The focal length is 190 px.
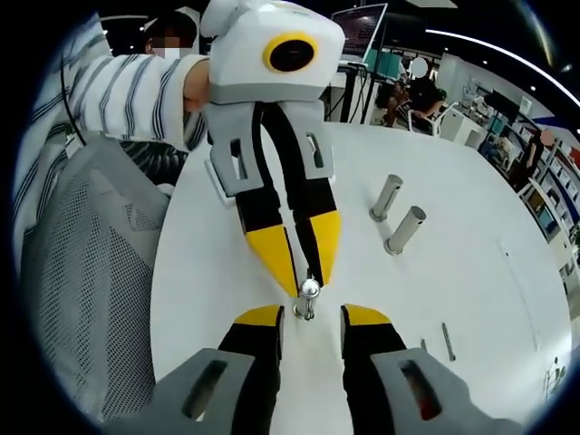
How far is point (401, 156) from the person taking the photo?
0.383 metres

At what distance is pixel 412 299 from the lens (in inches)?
6.91

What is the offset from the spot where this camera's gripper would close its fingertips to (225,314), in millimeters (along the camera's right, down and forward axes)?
(-76, 25, 30)

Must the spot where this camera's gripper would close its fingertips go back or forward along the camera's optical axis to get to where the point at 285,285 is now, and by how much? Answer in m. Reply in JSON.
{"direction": "back", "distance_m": 0.019}

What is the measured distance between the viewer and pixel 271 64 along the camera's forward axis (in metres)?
0.073

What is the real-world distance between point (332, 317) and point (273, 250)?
0.344 ft

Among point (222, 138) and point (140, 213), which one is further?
point (140, 213)

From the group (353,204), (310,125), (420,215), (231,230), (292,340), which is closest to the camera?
(310,125)

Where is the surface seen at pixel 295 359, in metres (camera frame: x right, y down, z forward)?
(-0.005, 0.119, 0.135)

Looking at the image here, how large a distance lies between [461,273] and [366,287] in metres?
0.162

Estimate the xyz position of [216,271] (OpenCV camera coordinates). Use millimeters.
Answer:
(-90, 52, 183)

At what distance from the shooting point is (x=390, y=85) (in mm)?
2274

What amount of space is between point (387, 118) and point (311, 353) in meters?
2.389

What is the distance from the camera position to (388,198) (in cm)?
21.9

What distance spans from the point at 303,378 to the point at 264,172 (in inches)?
6.47

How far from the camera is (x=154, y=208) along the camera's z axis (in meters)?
0.222

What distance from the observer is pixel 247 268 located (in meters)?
0.189

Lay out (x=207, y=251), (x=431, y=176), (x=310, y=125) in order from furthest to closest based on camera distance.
(x=431, y=176)
(x=207, y=251)
(x=310, y=125)

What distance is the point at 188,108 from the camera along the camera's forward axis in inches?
4.94

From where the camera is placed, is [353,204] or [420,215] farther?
[353,204]

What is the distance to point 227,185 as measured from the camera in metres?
0.098

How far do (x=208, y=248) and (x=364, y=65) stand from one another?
1.865ft

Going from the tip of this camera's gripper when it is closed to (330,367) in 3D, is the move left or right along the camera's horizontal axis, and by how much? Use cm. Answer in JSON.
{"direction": "right", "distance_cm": 2.1}

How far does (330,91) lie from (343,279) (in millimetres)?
2262

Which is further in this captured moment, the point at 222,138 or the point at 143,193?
the point at 143,193

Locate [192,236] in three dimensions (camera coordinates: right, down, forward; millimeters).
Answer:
(-133, 18, 207)

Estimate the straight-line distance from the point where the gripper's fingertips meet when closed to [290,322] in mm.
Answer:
46
